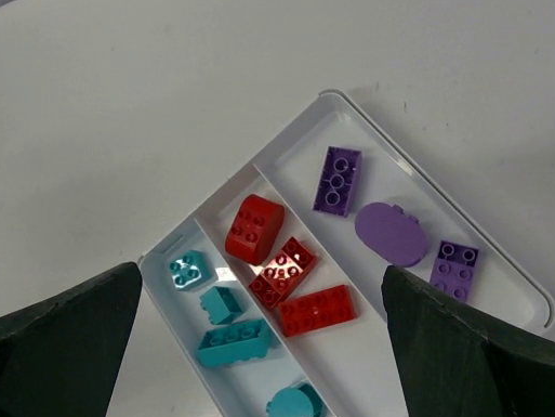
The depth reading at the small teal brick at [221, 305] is 0.390 metres.
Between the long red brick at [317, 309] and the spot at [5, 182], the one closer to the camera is the long red brick at [317, 309].
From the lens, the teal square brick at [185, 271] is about 0.423 metres away.
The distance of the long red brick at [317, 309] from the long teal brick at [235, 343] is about 0.079 metres.
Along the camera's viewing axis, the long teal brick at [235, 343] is 0.373 metres out.
